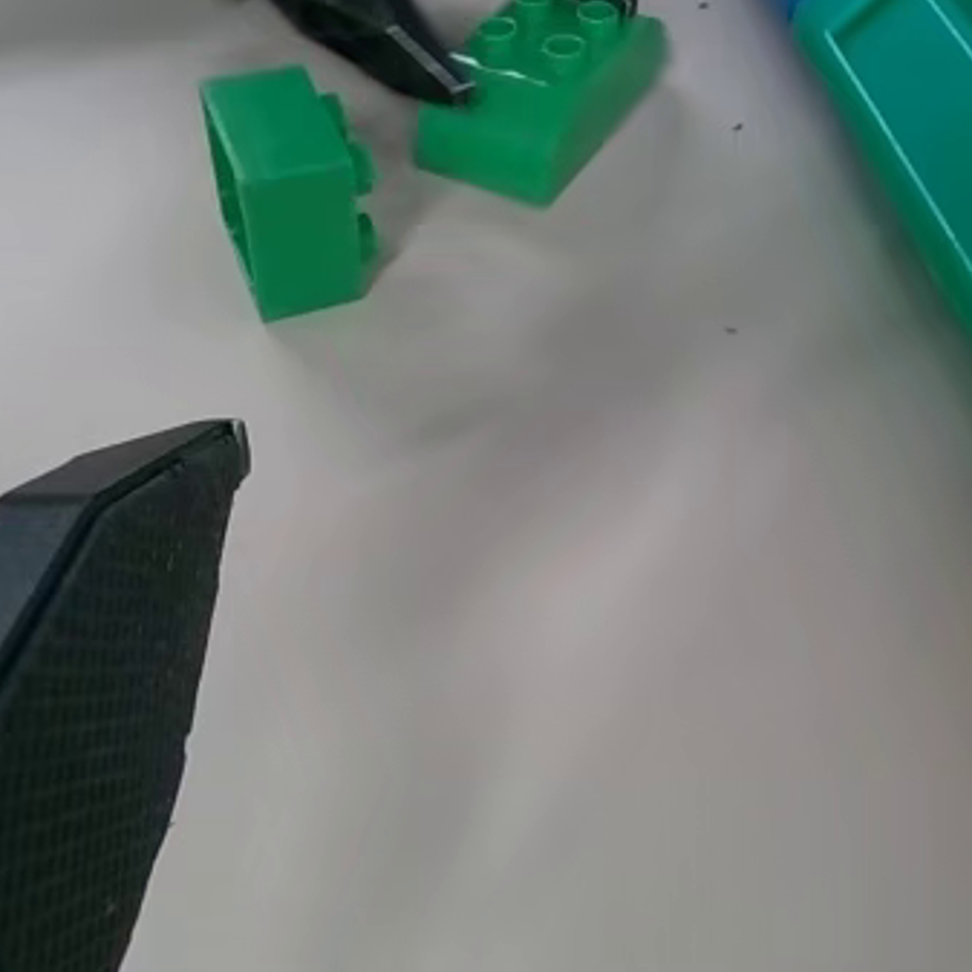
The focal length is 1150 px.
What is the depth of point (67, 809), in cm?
6.6
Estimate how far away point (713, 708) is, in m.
0.168
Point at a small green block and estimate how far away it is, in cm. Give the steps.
Location: (560, 67)
Edge pixels: (469, 50), (608, 138)
Size in pixels = √((608 - 469)² + (138 - 50)²) = 165 px
Physical size ≈ 3.6 cm
Depth = focal length × physical size / size in pixels = 1150 × 3.6 / 165 = 25.1 cm
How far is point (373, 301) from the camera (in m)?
0.221
